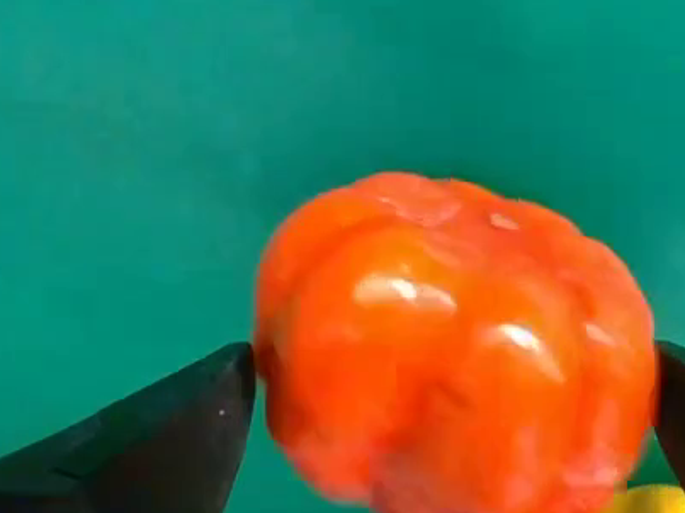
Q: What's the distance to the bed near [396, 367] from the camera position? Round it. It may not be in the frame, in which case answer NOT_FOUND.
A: NOT_FOUND
Q: What depth does the camera see the point at [182, 36] at? Round it.
A: 15 cm
Q: Distance of the point at [213, 243] from the lens? Round it.
A: 17 cm
